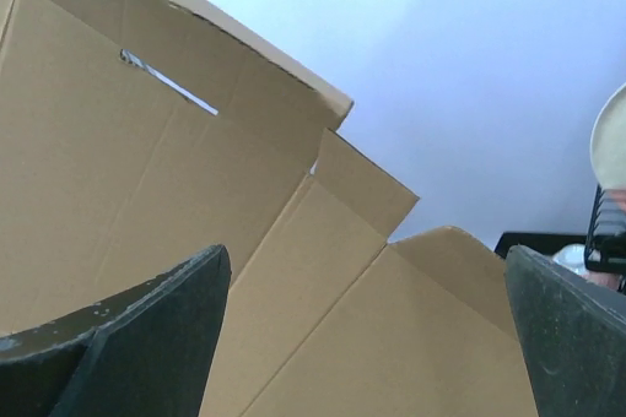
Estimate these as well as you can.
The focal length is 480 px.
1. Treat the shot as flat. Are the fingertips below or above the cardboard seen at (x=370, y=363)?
Above
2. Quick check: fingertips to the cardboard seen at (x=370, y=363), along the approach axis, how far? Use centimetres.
Approx. 2.9 cm
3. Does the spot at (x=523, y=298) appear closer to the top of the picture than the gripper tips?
No
